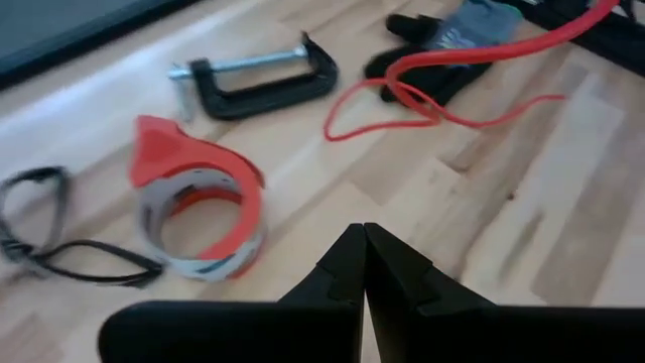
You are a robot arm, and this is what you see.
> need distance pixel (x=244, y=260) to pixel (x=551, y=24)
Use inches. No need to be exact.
20
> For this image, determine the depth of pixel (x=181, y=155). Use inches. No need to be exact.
9
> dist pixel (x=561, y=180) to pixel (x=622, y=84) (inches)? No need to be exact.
8
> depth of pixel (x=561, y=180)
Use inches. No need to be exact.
13
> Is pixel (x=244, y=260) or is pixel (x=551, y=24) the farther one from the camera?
pixel (x=551, y=24)
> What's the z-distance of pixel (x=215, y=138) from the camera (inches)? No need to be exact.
13
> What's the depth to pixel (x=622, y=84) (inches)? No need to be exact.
16
